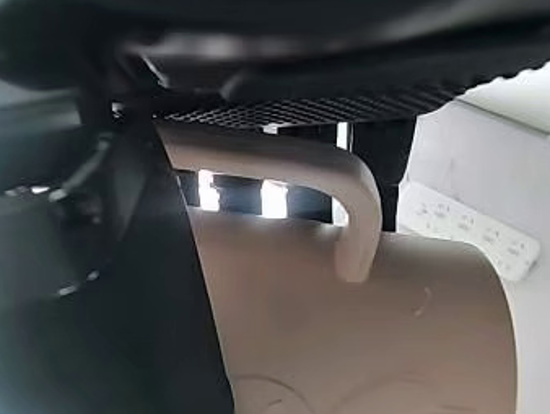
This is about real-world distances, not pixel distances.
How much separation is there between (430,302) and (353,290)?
18mm

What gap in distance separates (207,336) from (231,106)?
0.036 meters

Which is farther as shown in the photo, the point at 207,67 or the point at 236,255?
the point at 236,255

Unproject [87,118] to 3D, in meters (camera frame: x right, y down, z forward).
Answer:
(-0.023, -0.011, 0.060)

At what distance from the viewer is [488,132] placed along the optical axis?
77.4cm

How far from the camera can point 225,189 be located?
117 mm

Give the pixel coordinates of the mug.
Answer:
(391, 374)

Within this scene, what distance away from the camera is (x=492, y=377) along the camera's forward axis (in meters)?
0.105

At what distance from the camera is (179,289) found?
0.071 meters

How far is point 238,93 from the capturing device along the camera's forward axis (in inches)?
2.55

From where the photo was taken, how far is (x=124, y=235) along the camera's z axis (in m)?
0.064

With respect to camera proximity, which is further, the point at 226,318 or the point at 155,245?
the point at 226,318

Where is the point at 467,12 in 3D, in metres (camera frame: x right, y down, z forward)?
(0.021, -0.021, 0.059)

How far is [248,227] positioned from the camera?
0.109 metres

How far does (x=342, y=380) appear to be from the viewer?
9.9 centimetres

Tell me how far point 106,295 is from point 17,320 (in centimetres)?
1.2

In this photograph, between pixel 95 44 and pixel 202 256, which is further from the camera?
pixel 202 256

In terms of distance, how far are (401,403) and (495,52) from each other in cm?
6.9
